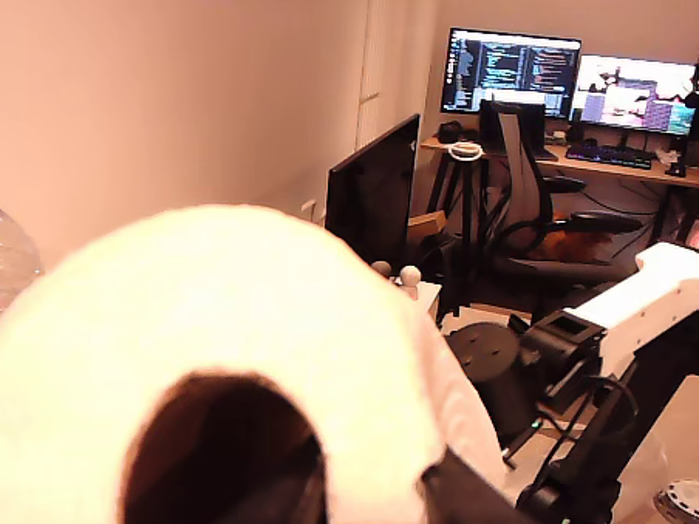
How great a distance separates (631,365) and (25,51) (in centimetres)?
90.9

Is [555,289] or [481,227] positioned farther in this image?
[481,227]

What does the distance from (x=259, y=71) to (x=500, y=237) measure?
1.34m

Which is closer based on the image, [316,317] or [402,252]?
[316,317]

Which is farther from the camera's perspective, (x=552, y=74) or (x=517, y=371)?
(x=552, y=74)

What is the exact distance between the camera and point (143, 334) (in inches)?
3.79

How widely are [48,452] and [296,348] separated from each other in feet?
0.12

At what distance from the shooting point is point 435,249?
3048 mm

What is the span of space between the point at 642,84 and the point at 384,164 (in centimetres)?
186.7

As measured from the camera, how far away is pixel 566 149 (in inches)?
137.66

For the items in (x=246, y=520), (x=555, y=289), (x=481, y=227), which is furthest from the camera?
(x=481, y=227)

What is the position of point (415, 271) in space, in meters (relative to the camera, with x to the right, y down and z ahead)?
(0.227, 0.032, 2.407)

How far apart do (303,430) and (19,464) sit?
0.04 metres

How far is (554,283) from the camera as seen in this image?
2568mm

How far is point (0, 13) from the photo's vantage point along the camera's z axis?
0.97 m

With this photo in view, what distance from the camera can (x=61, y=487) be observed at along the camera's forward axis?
90mm

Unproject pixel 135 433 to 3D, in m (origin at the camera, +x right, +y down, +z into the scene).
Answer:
(-0.029, 0.023, 0.092)

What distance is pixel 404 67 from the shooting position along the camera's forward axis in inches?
118.30

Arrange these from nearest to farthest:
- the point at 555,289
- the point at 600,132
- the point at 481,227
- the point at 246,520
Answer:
the point at 246,520 < the point at 555,289 < the point at 481,227 < the point at 600,132

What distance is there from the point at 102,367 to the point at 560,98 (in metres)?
3.60

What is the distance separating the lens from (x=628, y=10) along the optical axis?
3.31m

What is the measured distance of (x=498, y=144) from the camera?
3059 mm

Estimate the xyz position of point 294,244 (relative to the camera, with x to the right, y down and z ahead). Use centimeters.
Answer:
(-0.8, -0.3, 10.5)
